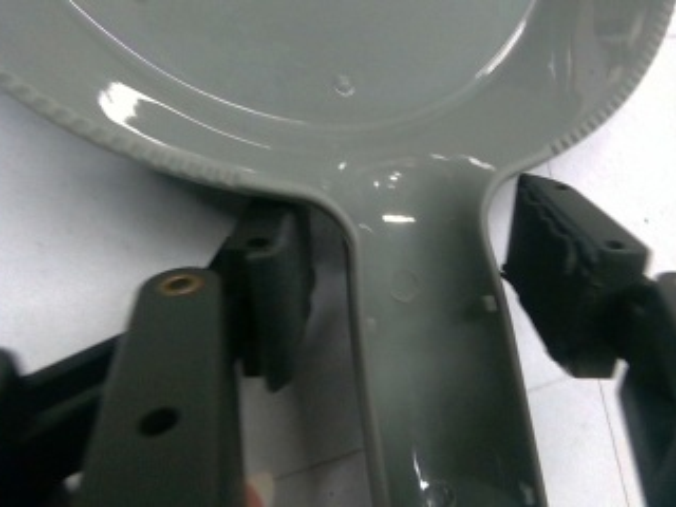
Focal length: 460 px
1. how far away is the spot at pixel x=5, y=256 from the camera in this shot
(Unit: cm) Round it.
about 10 cm
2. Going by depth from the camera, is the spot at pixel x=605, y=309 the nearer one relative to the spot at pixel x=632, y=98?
yes
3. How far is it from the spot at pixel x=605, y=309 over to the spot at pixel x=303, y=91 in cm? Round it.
about 8 cm
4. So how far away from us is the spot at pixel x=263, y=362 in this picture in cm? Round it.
about 8 cm
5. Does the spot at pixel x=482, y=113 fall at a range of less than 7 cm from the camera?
no
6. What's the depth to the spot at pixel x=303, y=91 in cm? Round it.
about 11 cm
